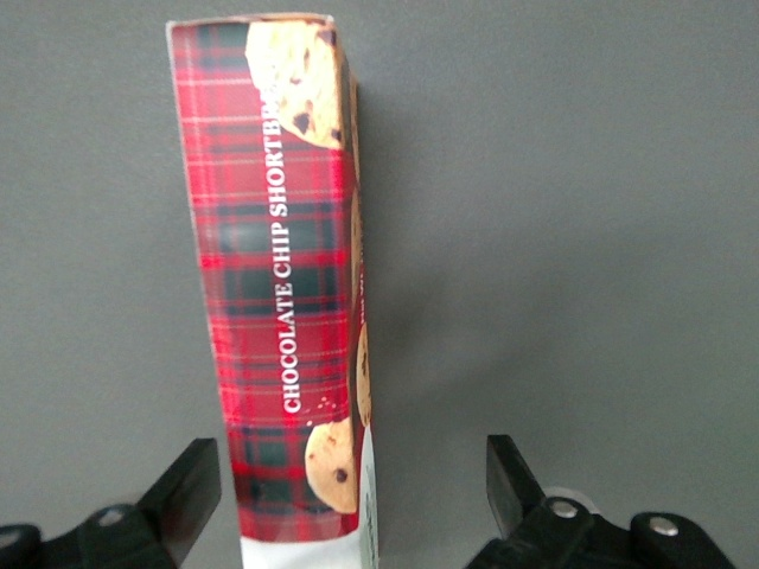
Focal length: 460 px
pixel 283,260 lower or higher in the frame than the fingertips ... higher
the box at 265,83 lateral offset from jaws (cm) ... left: 1.7
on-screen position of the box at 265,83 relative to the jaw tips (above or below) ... above
